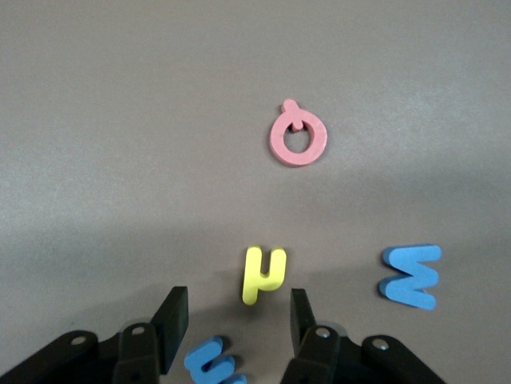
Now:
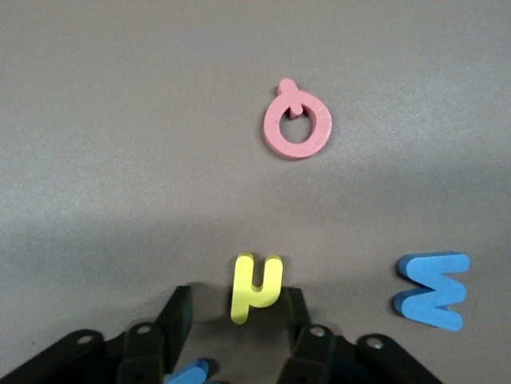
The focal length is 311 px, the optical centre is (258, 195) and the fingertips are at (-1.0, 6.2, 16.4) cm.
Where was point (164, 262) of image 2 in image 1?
[185, 254]
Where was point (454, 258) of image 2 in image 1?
[429, 249]
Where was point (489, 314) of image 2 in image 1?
[458, 296]
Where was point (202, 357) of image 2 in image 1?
[217, 334]
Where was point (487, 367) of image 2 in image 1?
[456, 340]
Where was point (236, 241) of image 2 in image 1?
[247, 235]
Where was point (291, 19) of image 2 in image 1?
[292, 48]
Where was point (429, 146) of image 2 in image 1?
[409, 155]
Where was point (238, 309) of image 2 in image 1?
[249, 292]
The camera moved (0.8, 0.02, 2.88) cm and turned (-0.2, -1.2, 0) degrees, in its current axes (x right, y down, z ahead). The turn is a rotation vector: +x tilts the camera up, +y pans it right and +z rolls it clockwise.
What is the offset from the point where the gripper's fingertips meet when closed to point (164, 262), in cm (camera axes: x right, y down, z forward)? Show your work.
Match in image 1: (185, 254)
Lens distortion: small
With the camera's turn undone = (185, 254) rotated by (0.2, 1.2, 0) degrees = (192, 253)
Parallax in x = 192 - 164 = 28 px
Pixels from centre = 192 - 258 = -66 px
Depth = (focal length × move right - pixels from centre × move ahead) / parallax = (311 × 0.8 - (-66) × 2.88) / 28 = (248.8 - (-190.08)) / 28 = 438.88 / 28 = 15.7 cm
Right of the camera = (x - centre x) × depth / focal length = (164 - 258) × 15.7 / 311 = -4.7 cm
Down from the camera = (y - centre y) × depth / focal length = (262 - 195) × 15.7 / 311 = 3.4 cm
Offset = (right, down, depth) - fingertips = (-4.7, 3.4, 15.7) - (-1.0, 6.2, 16.4) = (-3.7, -2.8, -0.7) cm
Between the fingers? no
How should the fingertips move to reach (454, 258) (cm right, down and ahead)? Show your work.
Match in image 1: (429, 249)
Lens distortion: small
With the camera's turn undone = (429, 249) rotated by (0.2, 1.2, 0) degrees = (437, 249)
Parallax in x = 437 - 454 = -17 px
Pixels from centre = 437 - 258 = 179 px
Depth = (focal length × move right - pixels from centre × move ahead) / parallax = (311 × 0.8 - 179 × 2.88) / (-17) = (248.8 - 515.52) / (-17) = -266.72 / (-17) = 15.7 cm
Right of the camera ≈ 10.1 cm
Down from the camera ≈ 3.2 cm
Offset = (right, down, depth) - fingertips = (10.1, 3.2, 15.7) - (-1.0, 6.2, 16.4) = (11.1, -3.0, -0.7) cm
Between the fingers? no
